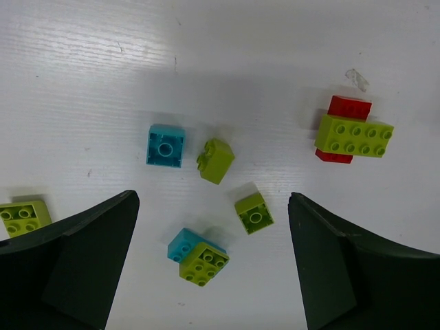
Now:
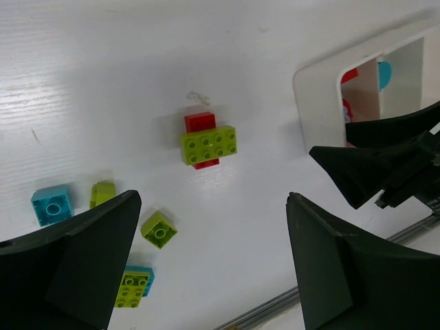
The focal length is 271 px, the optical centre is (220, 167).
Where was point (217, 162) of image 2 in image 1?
[349, 161]
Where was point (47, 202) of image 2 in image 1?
[161, 140]
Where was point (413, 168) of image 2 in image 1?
out of view
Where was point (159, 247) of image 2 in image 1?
[248, 232]
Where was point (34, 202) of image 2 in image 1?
[151, 135]
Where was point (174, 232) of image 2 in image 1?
[271, 222]
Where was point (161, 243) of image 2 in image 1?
[252, 228]
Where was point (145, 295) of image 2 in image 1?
[213, 277]
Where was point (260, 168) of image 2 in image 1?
[384, 186]
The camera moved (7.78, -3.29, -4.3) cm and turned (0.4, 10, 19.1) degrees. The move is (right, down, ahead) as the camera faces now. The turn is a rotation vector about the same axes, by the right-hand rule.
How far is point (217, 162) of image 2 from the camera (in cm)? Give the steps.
Same point in image 1: (349, 161)
Lens distortion: small
Without the rotation = (349, 161) rotated by (-0.4, -10, -19.1) degrees = (288, 131)
Disparity in x = 288 - 217 = 71 px
Pixels from centre = 288 - 220 = 68 px
Depth = (focal length * move right - pixels from centre * move ahead) / disparity = (271 * 7.78 - 68 * (-4.3)) / 71 = (2108.38 - (-292.4)) / 71 = 2400.78 / 71 = 33.8 cm
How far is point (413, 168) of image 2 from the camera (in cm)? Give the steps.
Same point in image 1: out of view, so can't triangulate
Depth by eye ~ 22.1 cm
